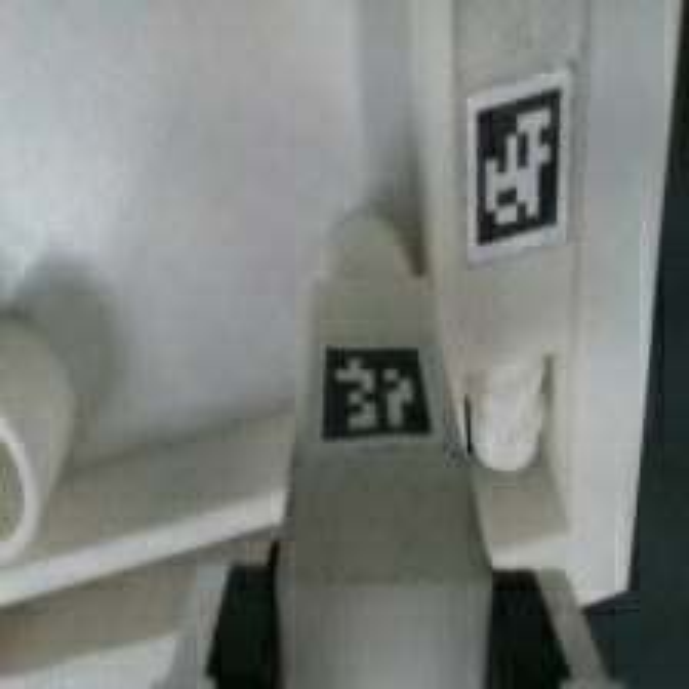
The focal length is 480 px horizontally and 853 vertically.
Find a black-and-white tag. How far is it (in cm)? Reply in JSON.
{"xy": [518, 133], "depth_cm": 11.8}
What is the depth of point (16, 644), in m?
0.173
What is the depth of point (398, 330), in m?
0.097
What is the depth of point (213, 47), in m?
0.135
